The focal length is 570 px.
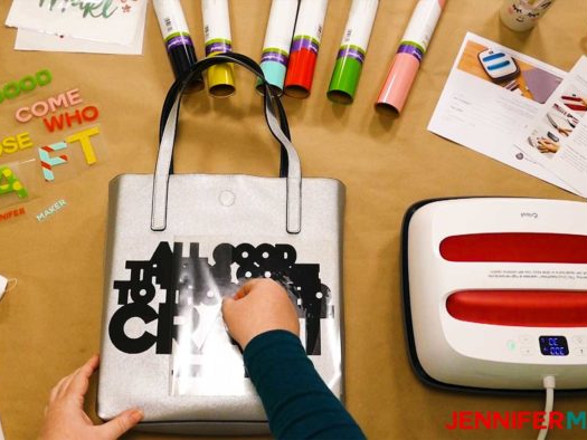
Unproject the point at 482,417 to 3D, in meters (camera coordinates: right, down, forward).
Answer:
(0.22, 0.23, 0.67)

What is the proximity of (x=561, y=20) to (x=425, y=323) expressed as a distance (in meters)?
0.55

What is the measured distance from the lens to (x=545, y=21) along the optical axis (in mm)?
873

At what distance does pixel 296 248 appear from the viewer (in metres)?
0.66

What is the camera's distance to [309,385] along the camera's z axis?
0.50m

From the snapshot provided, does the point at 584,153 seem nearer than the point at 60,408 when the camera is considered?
No

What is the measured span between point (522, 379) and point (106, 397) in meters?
0.45

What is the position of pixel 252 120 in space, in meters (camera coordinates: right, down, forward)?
(-0.06, -0.14, 0.80)

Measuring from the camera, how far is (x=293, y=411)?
1.60 ft

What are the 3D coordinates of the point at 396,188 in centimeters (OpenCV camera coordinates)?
(14, -4, 78)

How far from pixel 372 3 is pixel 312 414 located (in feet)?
1.94

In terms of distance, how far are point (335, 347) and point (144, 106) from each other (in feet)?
1.41

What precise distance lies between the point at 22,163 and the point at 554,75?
0.76 metres

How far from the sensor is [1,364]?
0.68 metres

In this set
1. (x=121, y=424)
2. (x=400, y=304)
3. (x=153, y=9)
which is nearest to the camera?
(x=121, y=424)

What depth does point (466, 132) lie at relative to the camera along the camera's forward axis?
803 millimetres

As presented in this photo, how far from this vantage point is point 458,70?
0.84m

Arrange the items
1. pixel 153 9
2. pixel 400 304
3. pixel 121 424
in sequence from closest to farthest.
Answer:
pixel 121 424 < pixel 400 304 < pixel 153 9

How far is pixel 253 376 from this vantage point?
0.54 m

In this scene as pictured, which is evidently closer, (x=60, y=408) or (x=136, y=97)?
(x=60, y=408)

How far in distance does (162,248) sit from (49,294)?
177 millimetres

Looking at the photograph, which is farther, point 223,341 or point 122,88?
point 122,88

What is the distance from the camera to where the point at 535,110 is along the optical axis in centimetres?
82
